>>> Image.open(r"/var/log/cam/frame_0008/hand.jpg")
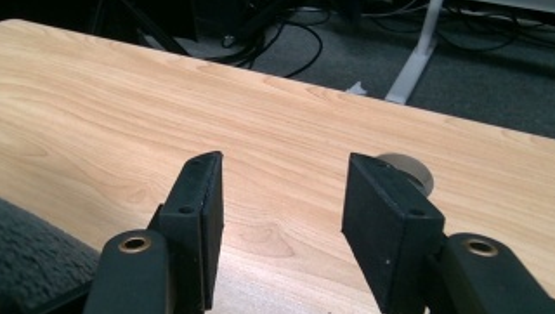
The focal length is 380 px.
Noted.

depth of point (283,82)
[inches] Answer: 14.5 inches.
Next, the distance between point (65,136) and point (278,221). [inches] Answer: 8.4 inches.
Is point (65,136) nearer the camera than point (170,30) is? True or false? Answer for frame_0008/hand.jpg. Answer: True.
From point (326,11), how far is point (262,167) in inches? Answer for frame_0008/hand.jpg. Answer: 66.4 inches.
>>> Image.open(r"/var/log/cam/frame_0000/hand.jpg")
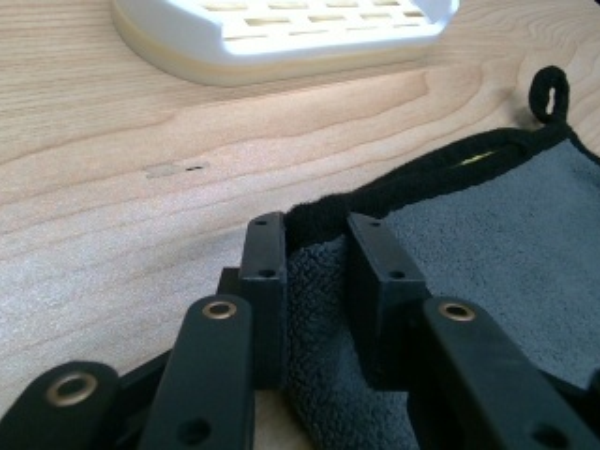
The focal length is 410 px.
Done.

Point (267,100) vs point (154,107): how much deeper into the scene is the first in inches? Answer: 0.9 inches.
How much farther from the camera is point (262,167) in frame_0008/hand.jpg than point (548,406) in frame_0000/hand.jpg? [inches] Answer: 9.5 inches.
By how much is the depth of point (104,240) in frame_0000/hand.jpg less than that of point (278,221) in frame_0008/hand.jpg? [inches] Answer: 6.1 inches.
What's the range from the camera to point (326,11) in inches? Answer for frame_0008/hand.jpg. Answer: 71.3 inches.
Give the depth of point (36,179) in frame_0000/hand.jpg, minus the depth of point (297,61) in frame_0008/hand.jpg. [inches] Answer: -56.3 inches.
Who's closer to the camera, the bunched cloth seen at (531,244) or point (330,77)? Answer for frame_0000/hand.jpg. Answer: The bunched cloth seen at (531,244).
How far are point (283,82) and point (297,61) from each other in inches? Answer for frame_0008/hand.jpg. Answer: 47.4 inches.
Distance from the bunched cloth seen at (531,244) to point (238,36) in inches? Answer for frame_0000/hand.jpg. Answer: 5.1 inches.
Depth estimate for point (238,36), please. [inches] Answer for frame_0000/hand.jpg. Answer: 5.7 inches.
